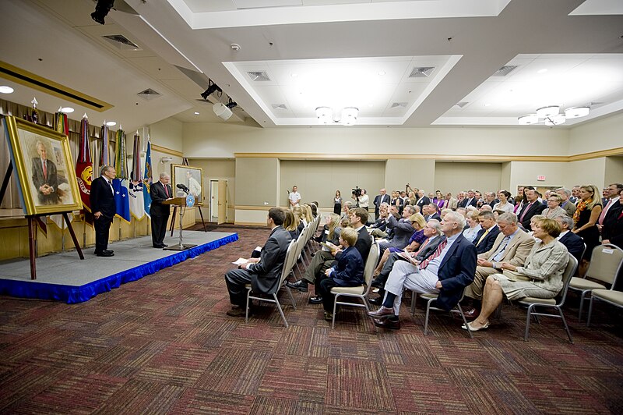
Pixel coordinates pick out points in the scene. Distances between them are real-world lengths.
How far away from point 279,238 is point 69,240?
505cm

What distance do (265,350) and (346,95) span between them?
6.74 meters

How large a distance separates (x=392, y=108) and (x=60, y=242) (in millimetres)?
8848

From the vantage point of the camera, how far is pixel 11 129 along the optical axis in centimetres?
343

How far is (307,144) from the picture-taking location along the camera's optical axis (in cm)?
1063

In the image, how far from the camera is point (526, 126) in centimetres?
922

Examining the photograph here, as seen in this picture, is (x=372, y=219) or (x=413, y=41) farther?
(x=372, y=219)

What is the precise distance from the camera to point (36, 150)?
149 inches

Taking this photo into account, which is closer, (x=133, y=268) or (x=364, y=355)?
(x=364, y=355)

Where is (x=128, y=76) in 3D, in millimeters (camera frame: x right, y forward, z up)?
(-3693, 5617, 2638)

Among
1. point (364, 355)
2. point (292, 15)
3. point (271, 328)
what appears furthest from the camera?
point (292, 15)

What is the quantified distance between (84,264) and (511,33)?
7.00 m

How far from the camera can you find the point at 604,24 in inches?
141

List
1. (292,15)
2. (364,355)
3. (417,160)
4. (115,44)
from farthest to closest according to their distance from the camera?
(417,160) > (115,44) > (292,15) > (364,355)

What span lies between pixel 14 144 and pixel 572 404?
612 centimetres

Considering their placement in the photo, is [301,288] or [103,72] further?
[103,72]

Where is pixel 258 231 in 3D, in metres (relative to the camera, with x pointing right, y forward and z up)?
(-1.91, 9.96, -0.85)

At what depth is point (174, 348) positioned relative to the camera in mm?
2463

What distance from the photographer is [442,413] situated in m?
1.81

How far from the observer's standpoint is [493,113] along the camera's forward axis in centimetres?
870

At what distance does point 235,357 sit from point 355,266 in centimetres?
140

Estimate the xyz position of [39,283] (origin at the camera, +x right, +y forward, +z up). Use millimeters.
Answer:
(-3244, 3311, -905)

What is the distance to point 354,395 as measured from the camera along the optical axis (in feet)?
6.38
